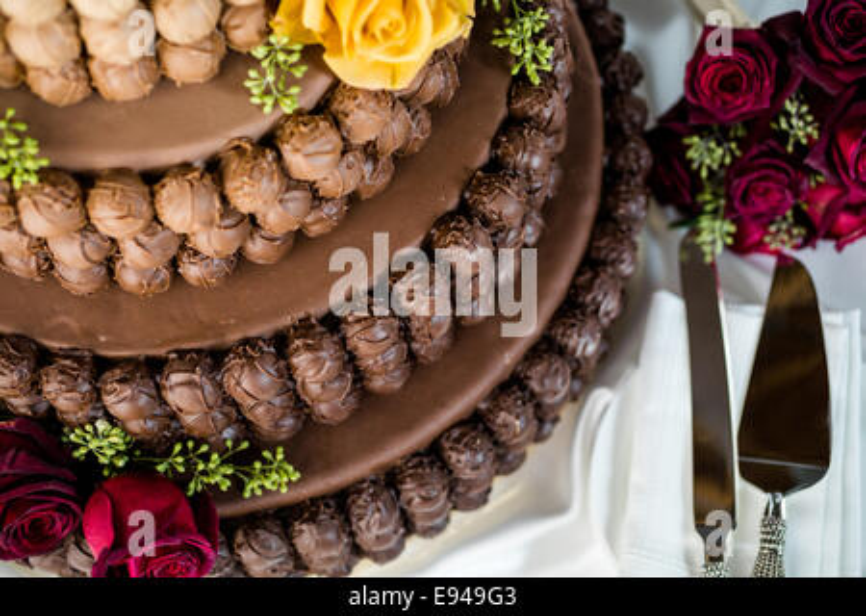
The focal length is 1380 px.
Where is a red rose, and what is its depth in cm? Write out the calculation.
Position in the image: (149, 530)
Edge pixels: (85, 518), (216, 541)
Size in pixels = √((216 − 85)² + (541 − 518)²) = 133 px
Actual size ≈ 5.6 cm
Depth = focal length × actual size / size in pixels = 1380 × 5.6 / 133 = 58.1 cm
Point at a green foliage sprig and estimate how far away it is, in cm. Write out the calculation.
Position in the image: (183, 461)
Edge pixels: (64, 439), (297, 480)
Size in pixels = √((297 − 64)² + (480 − 439)²) = 237 px
Actual size ≈ 10.3 cm
Depth = focal length × actual size / size in pixels = 1380 × 10.3 / 237 = 60.0 cm
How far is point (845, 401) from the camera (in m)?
0.697
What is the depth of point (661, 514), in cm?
68.7
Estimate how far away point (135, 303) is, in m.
0.586
